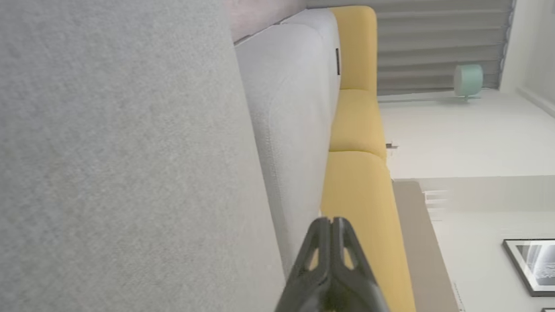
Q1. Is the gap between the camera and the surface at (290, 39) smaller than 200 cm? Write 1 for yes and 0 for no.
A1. 1

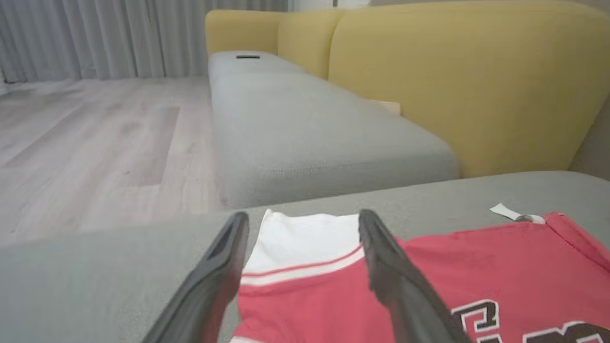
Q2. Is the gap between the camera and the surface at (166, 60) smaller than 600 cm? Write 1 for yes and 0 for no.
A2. 1

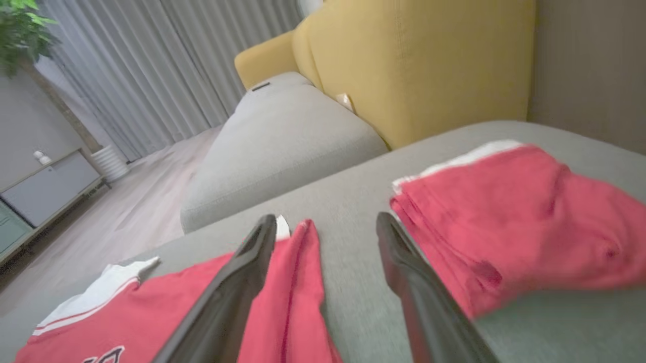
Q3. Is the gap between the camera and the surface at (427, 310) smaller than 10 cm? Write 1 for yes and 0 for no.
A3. 1

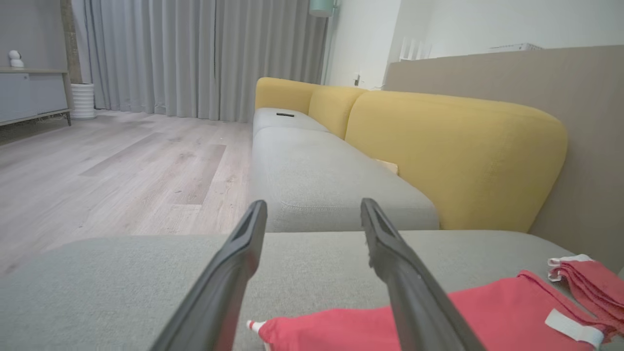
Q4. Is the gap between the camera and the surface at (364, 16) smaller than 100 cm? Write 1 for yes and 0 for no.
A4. 0

